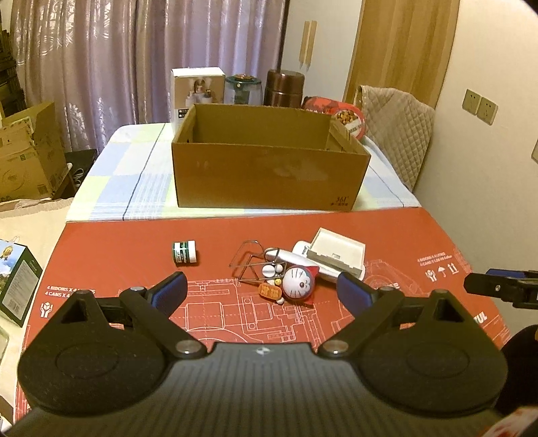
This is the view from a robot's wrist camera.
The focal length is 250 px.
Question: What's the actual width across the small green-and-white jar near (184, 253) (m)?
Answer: 0.034 m

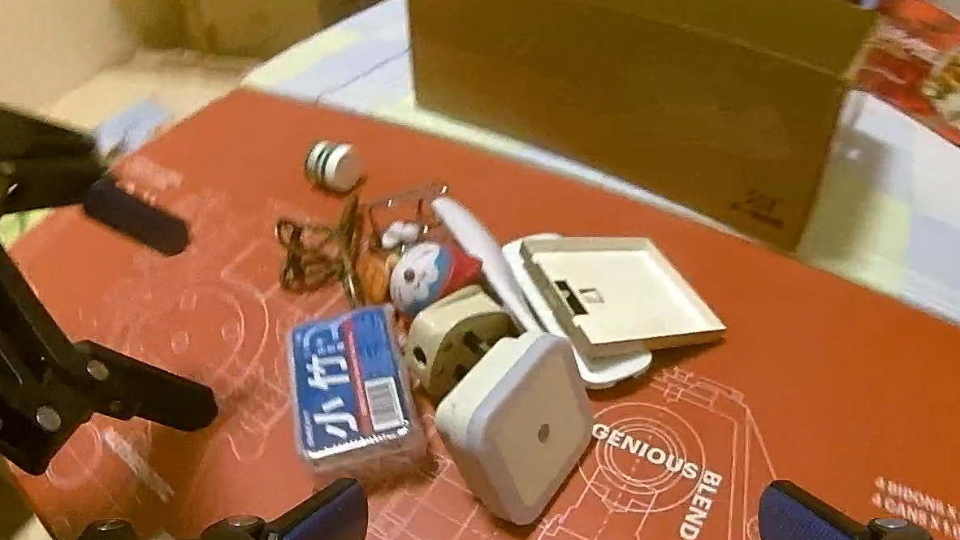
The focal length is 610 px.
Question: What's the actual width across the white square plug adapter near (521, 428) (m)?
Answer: 0.067 m

